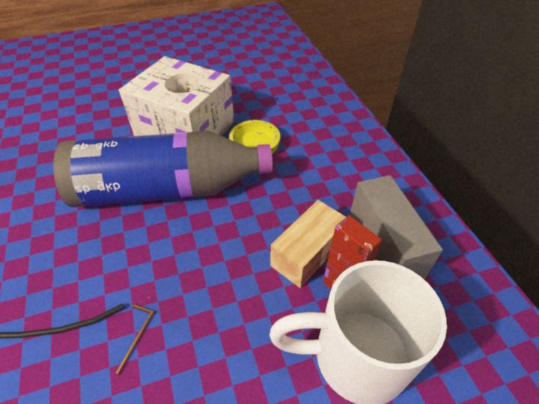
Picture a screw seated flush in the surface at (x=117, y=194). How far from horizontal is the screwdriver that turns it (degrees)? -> approx. 2 deg
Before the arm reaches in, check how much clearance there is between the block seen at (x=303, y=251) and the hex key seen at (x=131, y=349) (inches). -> approx. 4.2in
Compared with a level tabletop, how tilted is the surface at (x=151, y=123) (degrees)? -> approx. 90 deg
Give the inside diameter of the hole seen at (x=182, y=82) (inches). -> approx. 1.6in
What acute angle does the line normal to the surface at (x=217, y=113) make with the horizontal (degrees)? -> approx. 0 deg
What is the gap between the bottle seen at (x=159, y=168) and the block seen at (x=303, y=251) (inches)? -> approx. 2.4in
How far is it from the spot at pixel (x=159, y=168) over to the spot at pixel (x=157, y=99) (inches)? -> approx. 3.7in
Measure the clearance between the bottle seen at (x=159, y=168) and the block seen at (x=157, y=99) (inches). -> approx. 0.3in
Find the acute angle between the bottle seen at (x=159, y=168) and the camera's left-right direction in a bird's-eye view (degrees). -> approx. 7 deg
